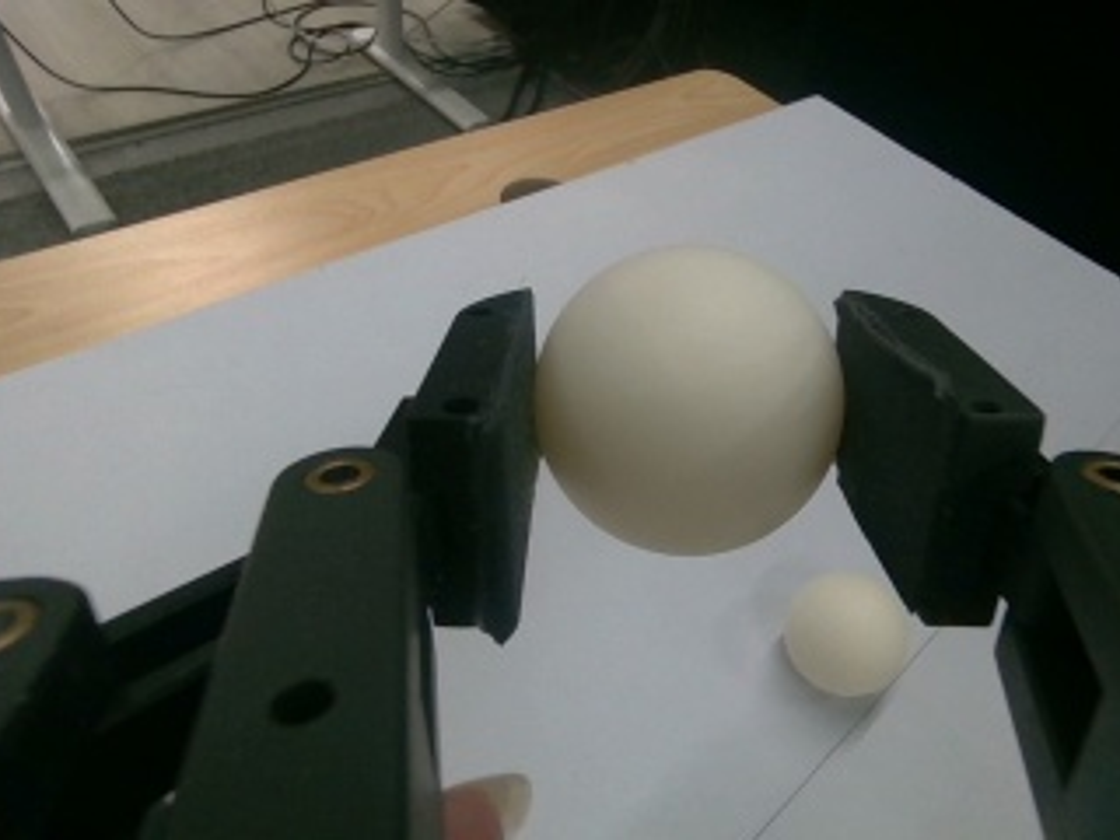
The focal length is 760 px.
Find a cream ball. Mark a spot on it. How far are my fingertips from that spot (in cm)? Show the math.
Where the fingertips would meet: at (670, 387), depth ≈ 10.8 cm
Cream ball: at (845, 638), depth ≈ 23.7 cm
Forward = object depth − fingertip depth = 23.7 − 10.8 = 12.9 cm
Right of the fingertips ≈ 6.1 cm
Down from the fingertips ≈ 7.3 cm
Distance = √(forward² + right² + down²) = √(12.9² + 6.1² + 7.3²) = 16.0 cm
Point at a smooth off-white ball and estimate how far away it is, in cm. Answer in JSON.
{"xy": [691, 376], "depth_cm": 9.9}
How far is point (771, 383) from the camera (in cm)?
10.2
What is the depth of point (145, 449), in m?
0.279
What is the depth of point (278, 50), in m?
1.890
